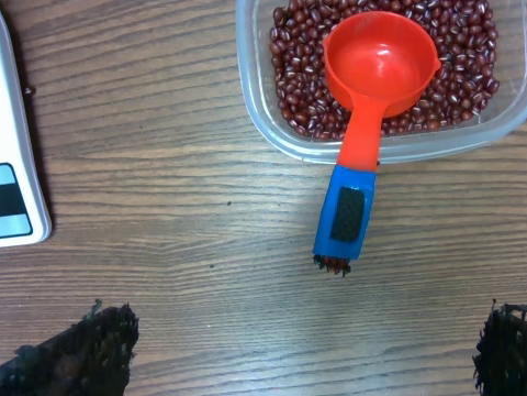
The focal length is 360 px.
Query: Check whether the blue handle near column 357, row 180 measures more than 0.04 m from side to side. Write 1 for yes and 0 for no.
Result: 0
